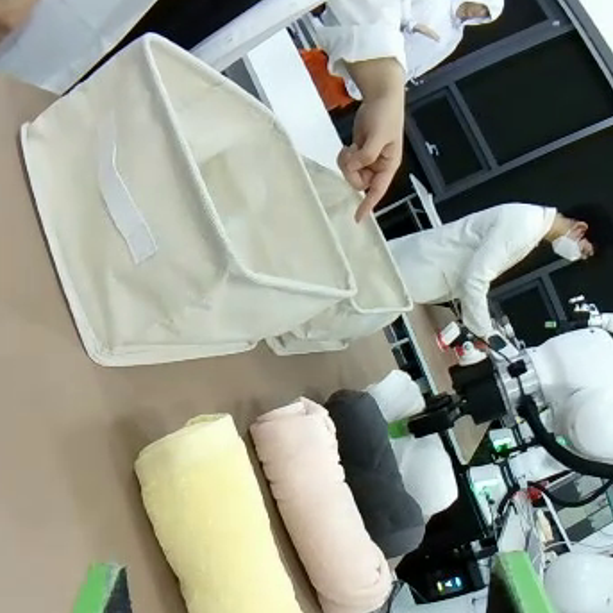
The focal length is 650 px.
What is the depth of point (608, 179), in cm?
424.2
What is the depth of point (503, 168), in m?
4.53
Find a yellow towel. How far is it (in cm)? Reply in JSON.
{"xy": [231, 562], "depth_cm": 42.4}
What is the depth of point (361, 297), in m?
0.96
